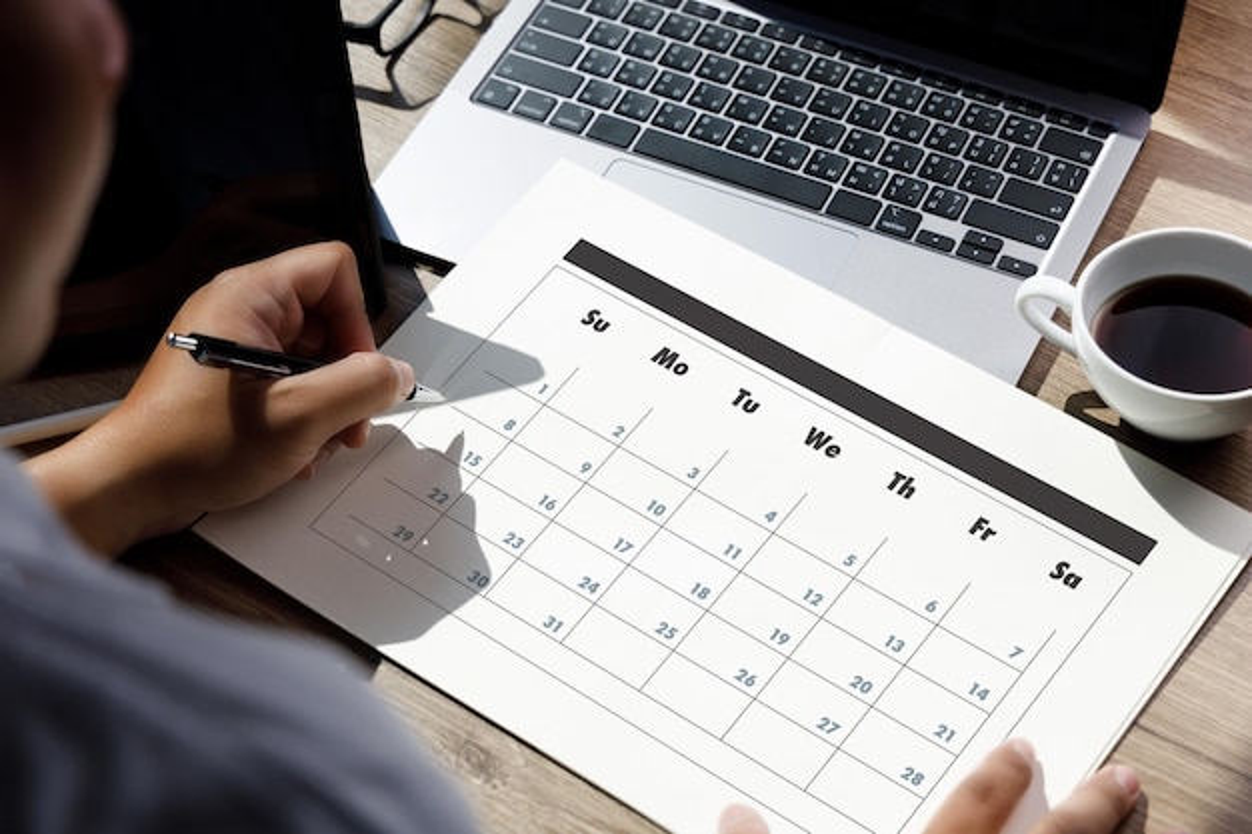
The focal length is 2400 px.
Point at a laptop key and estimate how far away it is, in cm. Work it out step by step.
Location: (733, 169)
Endpoints: (639, 141), (827, 199)
Apparent size = √((827 - 639)² + (199 - 141)²) = 197 px
Physical size ≈ 9.1 cm
Distance = focal length × physical size / apparent size = 2400 × 9.1 / 197 = 110.9 cm
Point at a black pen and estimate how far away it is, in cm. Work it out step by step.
Location: (263, 361)
Endpoints: (167, 341), (443, 397)
Apparent size = √((443 - 167)² + (397 - 341)²) = 282 px
Physical size ≈ 11.5 cm
Distance = focal length × physical size / apparent size = 2400 × 11.5 / 282 = 97.9 cm
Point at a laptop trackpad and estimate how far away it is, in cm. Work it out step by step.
Location: (745, 221)
Endpoints: (609, 167), (845, 263)
Apparent size = √((845 - 609)² + (263 - 167)²) = 255 px
Physical size ≈ 11.6 cm
Distance = focal length × physical size / apparent size = 2400 × 11.6 / 255 = 109.2 cm
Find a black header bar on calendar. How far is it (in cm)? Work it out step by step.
Location: (865, 405)
Endpoints: (573, 249), (1149, 553)
Apparent size = √((1149 - 573)² + (553 - 249)²) = 651 px
Physical size ≈ 27.4 cm
Distance = focal length × physical size / apparent size = 2400 × 27.4 / 651 = 101.0 cm
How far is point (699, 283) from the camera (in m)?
1.048
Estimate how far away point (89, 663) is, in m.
0.625
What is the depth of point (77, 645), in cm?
62.6
